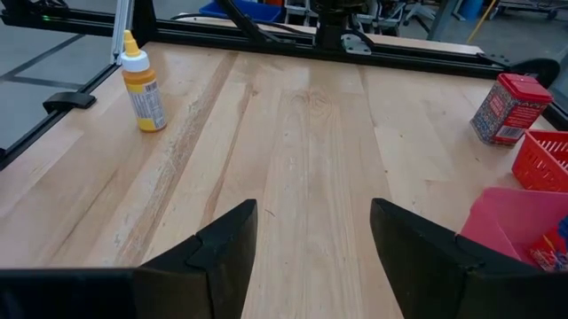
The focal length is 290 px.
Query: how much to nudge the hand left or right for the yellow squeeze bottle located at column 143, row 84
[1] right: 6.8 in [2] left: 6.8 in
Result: [2] left: 6.8 in
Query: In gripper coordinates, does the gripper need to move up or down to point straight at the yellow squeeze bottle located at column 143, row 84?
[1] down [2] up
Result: [2] up
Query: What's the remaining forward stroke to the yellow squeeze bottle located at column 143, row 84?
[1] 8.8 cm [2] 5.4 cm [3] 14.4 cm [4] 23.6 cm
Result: [4] 23.6 cm
